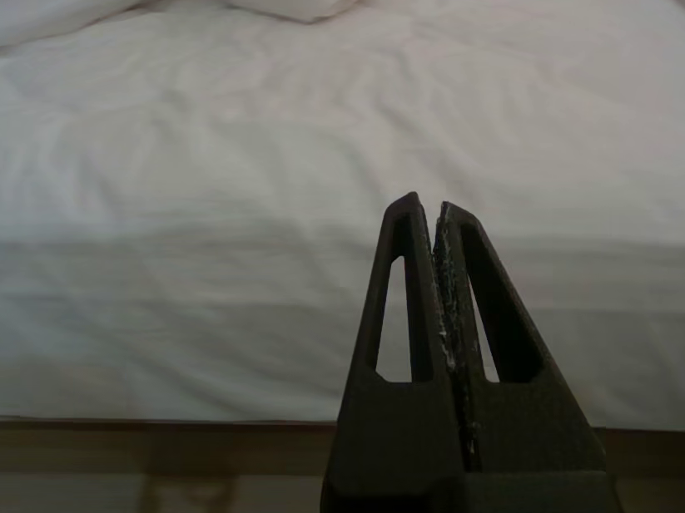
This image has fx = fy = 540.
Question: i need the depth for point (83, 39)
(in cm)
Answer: About 65.9 cm

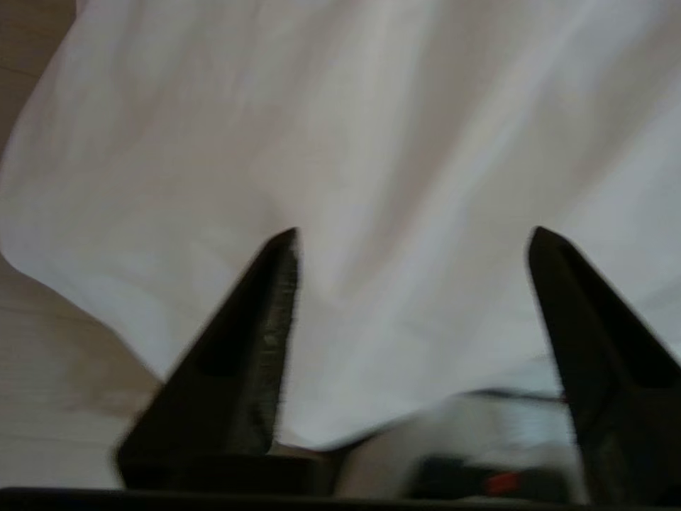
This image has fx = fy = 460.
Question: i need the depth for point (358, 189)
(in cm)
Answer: About 19.0 cm

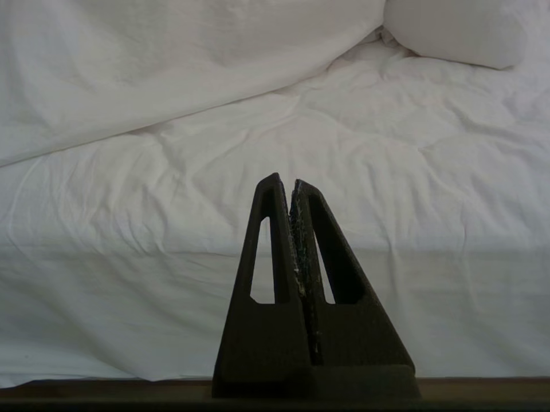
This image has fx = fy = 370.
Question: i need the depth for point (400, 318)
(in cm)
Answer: About 41.5 cm

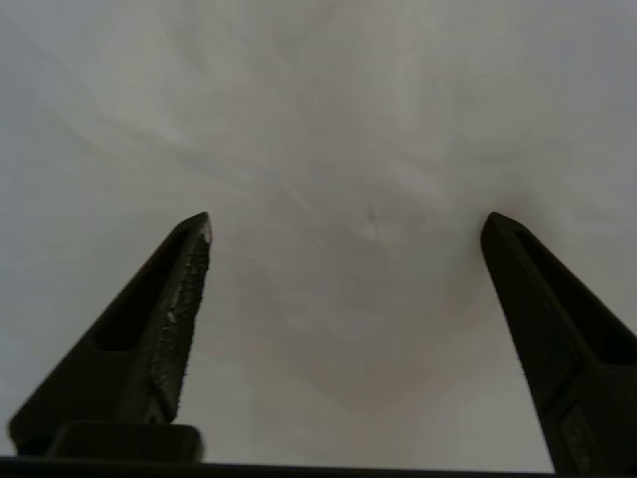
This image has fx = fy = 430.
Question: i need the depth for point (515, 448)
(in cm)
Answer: About 16.9 cm

